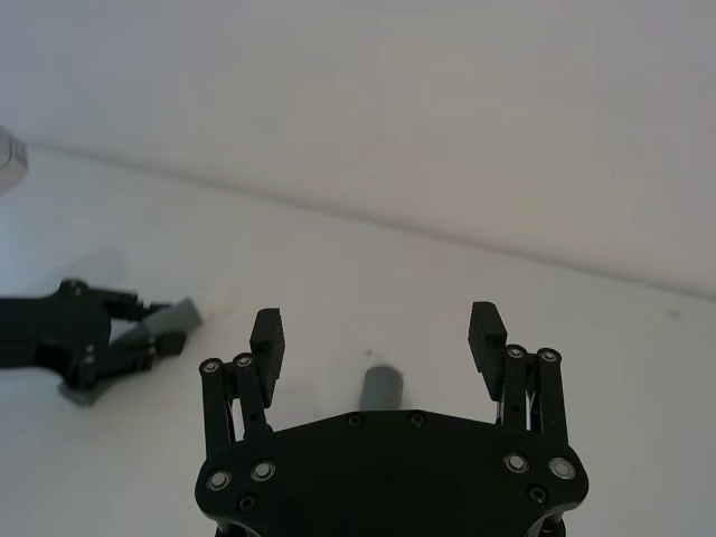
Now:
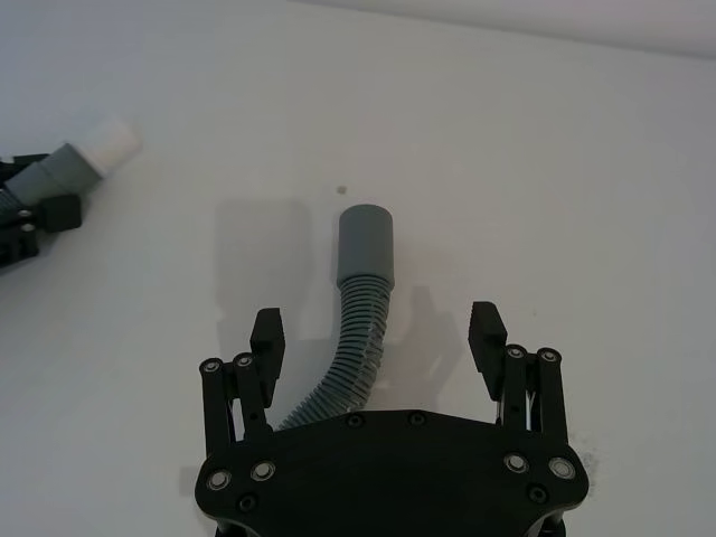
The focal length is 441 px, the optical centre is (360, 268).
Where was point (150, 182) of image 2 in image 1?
[234, 330]
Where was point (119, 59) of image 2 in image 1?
[227, 245]
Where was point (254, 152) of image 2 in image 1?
[310, 317]
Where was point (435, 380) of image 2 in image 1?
hidden
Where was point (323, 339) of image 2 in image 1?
hidden
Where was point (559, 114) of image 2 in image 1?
[539, 312]
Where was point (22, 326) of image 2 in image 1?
[126, 421]
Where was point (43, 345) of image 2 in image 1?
[137, 437]
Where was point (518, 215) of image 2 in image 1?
hidden
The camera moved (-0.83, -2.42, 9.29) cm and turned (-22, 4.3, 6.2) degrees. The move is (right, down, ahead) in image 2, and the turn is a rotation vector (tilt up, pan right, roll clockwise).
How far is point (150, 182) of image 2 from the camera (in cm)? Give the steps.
In image 1: (234, 330)
Lens distortion: small
With the camera's turn undone = (234, 330) rotated by (22, -4.3, -6.2) degrees = (193, 174)
Shift in x = 193 - 150 = 43 px
Pixels from centre = 193 - 360 = -167 px
Depth = (focal length × move right - pixels from centre × move ahead) / shift = (441 × (-0.83) - (-167) × 9.29) / 43 = (-366.03 - (-1551.43)) / 43 = 1185.4 / 43 = 27.6 cm
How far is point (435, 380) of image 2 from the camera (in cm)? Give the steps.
In image 1: hidden, so can't triangulate
Depth by eye ≈ 21.7 cm
